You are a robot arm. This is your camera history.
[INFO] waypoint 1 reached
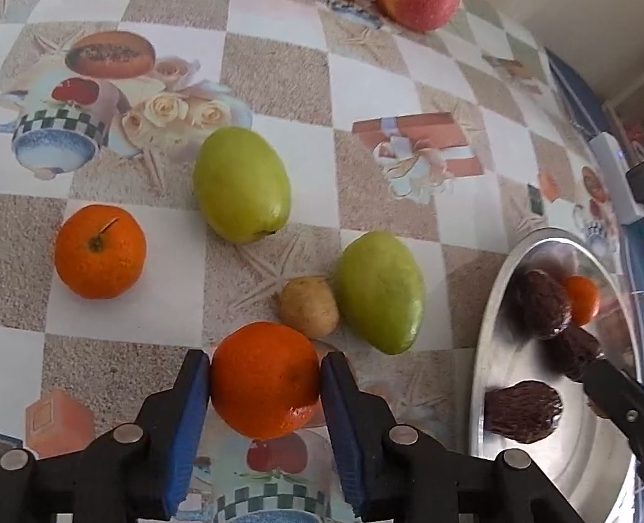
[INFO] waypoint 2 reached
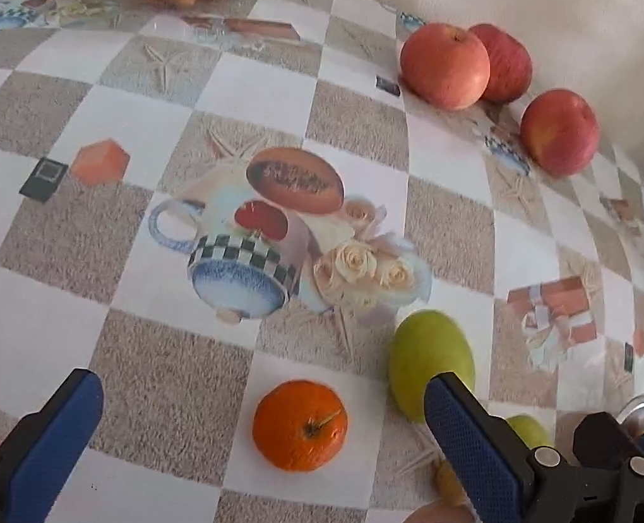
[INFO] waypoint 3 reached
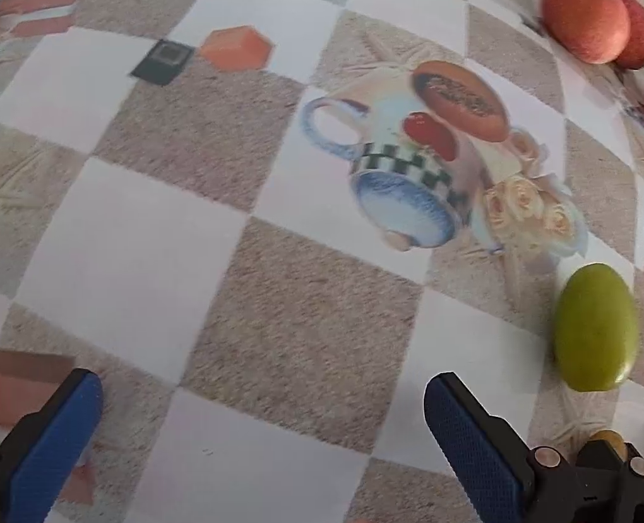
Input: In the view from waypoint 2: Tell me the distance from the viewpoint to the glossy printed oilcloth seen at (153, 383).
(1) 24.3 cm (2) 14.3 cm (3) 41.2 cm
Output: 2
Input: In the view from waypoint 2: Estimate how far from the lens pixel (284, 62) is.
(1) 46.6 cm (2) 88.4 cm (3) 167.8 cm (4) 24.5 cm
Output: 4
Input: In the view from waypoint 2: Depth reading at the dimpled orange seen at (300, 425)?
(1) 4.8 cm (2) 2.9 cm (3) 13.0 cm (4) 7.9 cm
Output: 3
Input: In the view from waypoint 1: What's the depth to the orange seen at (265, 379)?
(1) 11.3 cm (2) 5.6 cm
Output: 1
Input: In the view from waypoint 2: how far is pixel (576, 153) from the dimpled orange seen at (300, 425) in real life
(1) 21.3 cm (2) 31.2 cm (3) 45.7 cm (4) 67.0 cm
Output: 2
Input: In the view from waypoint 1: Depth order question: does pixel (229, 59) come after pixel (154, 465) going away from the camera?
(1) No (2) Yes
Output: 2
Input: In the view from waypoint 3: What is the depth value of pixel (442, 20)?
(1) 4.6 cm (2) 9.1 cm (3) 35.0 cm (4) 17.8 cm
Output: 4
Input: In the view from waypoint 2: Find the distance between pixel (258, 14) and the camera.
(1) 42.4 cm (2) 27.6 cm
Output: 2
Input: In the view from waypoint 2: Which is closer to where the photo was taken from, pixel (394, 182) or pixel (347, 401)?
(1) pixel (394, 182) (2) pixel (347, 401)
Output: 2
